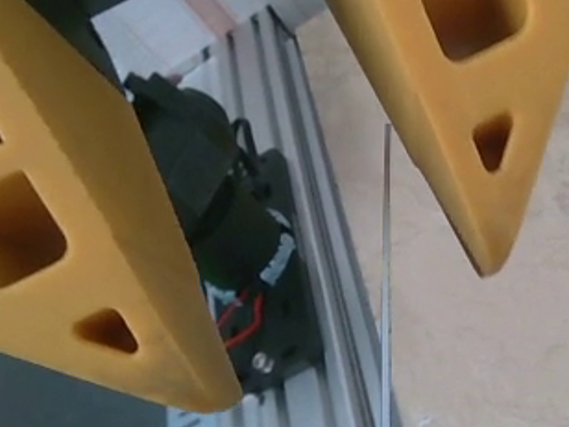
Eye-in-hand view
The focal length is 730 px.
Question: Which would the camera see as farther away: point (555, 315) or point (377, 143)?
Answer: That would be point (377, 143).

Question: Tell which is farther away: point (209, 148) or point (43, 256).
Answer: I think point (209, 148).

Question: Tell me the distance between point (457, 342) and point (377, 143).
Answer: About 18.3 centimetres.

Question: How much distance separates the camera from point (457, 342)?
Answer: Roughly 37.9 centimetres.

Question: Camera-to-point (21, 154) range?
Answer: Roughly 7.8 centimetres.

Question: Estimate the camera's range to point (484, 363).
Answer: Around 36.2 centimetres.

